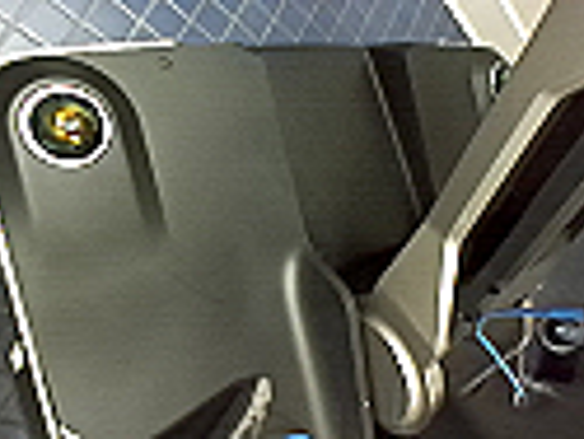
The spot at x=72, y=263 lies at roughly 283 millimetres from the camera.
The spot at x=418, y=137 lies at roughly 486 millimetres from the camera.
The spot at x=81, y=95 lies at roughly 283 millimetres from the camera.
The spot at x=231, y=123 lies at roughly 355 millimetres from the camera.
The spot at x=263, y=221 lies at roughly 361 millimetres from the camera.
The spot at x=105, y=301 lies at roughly 291 millimetres from the camera.
